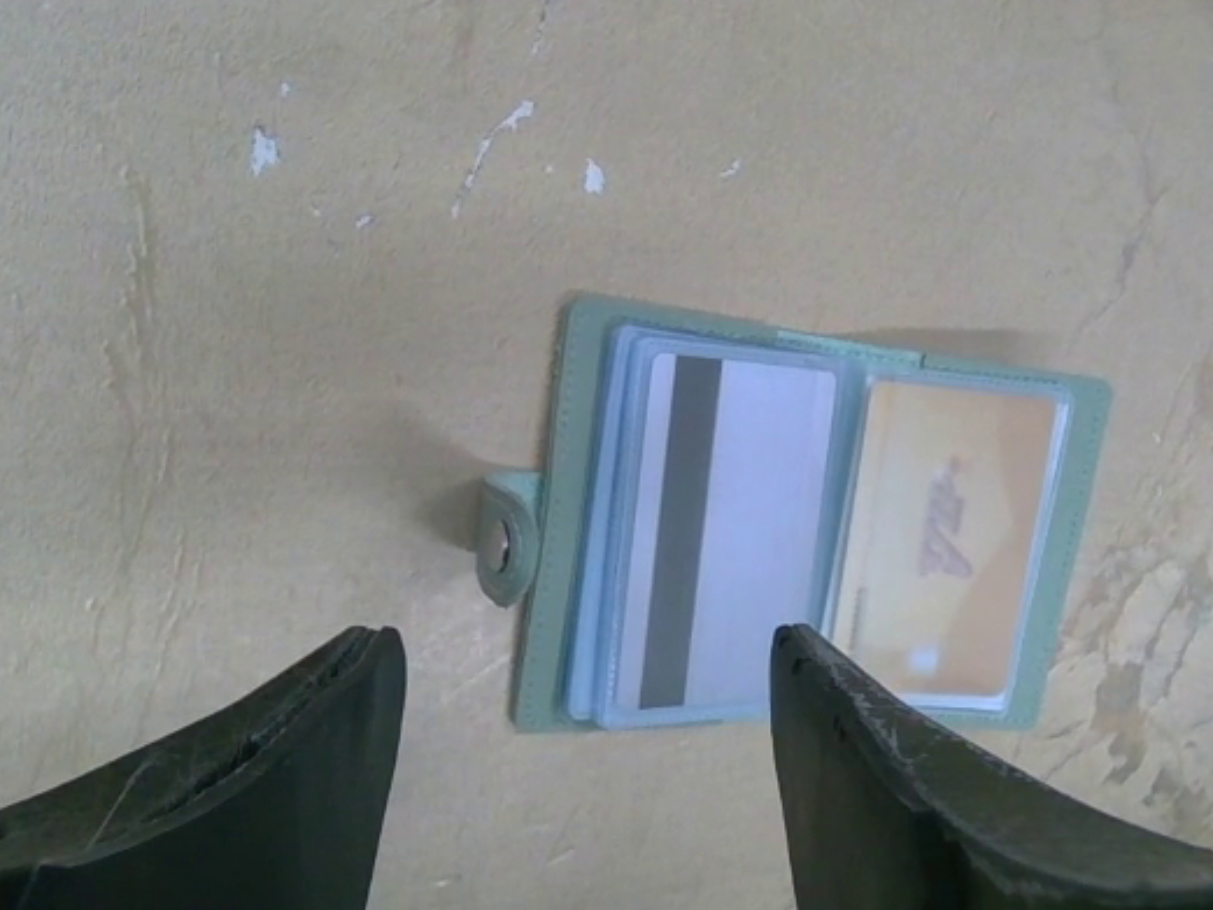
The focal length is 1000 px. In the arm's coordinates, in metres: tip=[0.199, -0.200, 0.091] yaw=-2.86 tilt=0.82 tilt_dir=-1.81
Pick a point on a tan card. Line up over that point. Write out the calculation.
Tan card: pixel (953, 471)
Going straight down, the gripper lands at: (421, 543)
Offset right in the picture ≈ 0.138 m
Offset up in the picture ≈ 0.011 m
Picture right, in the arm's axes = (cos(yaw), sin(yaw)) = (cos(-2.86), sin(-2.86)) = (-0.961, -0.278)
Picture up, in the arm's axes = (-sin(yaw), cos(yaw)) = (0.278, -0.961)
Move = offset right × picture right + offset up × picture up = 0.138 × (-0.961, -0.278) + 0.011 × (0.278, -0.961) = (-0.130, -0.049) m
Goal = tip + move = (0.199, -0.200) + (-0.130, -0.049) = (0.069, -0.249) m
Length of the move = √((-0.130)² + (-0.049)²) = 0.139 m
Lined up to begin with (within 0.02 m)? 0.139 ≥ 0.02, so no
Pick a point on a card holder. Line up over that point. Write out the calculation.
Card holder: pixel (830, 482)
Going straight down, the gripper lands at: (421, 543)
Offset right in the picture ≈ 0.103 m
Offset up in the picture ≈ 0.009 m
Picture right, in the arm's axes = (cos(yaw), sin(yaw)) = (cos(-2.86), sin(-2.86)) = (-0.961, -0.278)
Picture up, in the arm's axes = (-sin(yaw), cos(yaw)) = (0.278, -0.961)
Move = offset right × picture right + offset up × picture up = 0.103 × (-0.961, -0.278) + 0.009 × (0.278, -0.961) = (-0.096, -0.037) m
Goal = tip + move = (0.199, -0.200) + (-0.096, -0.037) = (0.103, -0.237) m
Length of the move = √((-0.096)² + (-0.037)²) = 0.103 m
Lined up to begin with (within 0.02 m)? 0.103 ≥ 0.02, so no
